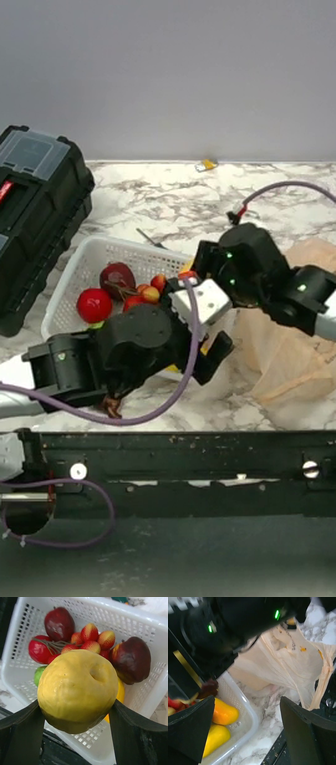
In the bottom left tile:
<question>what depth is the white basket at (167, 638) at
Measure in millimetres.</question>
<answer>195 millimetres</answer>
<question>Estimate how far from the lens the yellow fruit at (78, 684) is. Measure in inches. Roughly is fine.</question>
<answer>4 inches</answer>
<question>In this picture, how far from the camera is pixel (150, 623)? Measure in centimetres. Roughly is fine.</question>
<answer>19 centimetres</answer>
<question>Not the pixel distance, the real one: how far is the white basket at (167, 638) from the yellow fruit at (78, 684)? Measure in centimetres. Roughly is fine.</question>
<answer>17 centimetres</answer>
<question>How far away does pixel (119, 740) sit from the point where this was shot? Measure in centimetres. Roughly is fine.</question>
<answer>10 centimetres</answer>
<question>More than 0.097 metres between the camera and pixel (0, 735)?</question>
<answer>no</answer>
